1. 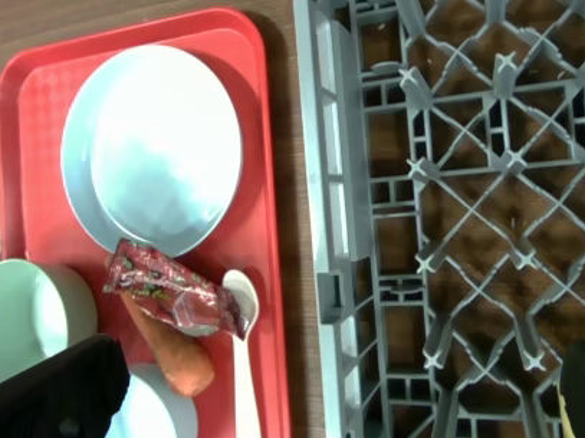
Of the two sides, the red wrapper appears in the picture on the left.
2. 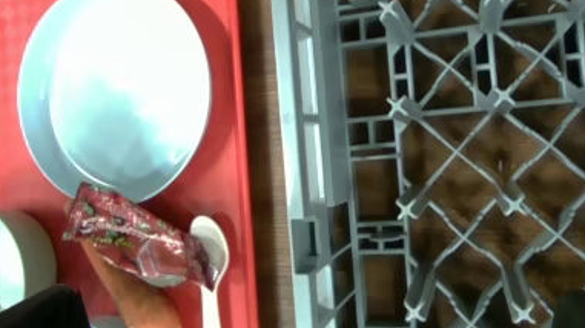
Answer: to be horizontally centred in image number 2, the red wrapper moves right.
